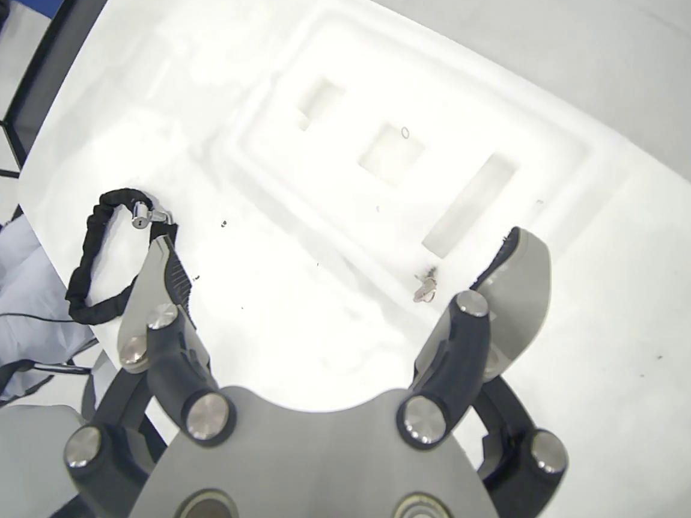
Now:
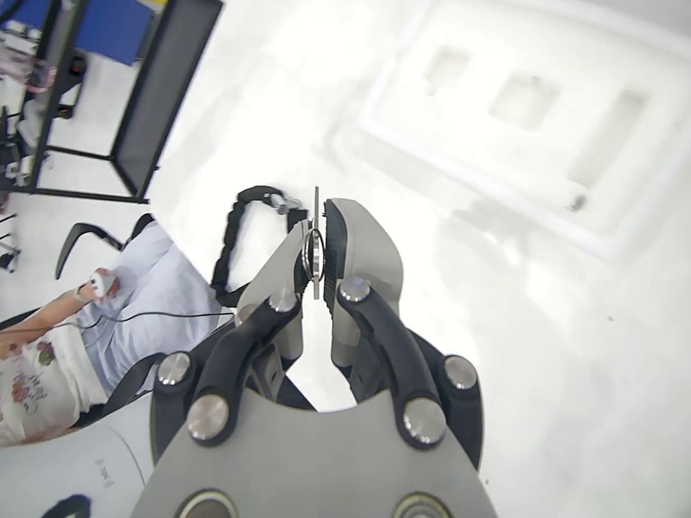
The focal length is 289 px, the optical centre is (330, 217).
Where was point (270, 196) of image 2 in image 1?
[135, 203]
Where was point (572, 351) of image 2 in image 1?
hidden
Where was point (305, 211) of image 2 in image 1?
[175, 226]
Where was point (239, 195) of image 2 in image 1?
[102, 196]
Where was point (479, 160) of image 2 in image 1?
[341, 207]
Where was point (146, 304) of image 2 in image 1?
[10, 304]
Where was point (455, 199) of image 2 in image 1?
[321, 243]
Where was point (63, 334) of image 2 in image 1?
out of view
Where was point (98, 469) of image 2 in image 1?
out of view
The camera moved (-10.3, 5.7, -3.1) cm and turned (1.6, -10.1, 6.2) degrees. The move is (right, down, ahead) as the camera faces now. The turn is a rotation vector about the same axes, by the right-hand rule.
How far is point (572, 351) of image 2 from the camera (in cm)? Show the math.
Same point in image 1: hidden, so can't triangulate
Depth by eye ≈ 27.8 cm
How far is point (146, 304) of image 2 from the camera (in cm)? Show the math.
Same point in image 1: (10, 304)
Lens distortion: too large to triangulate
Depth by eye ≈ 75.2 cm
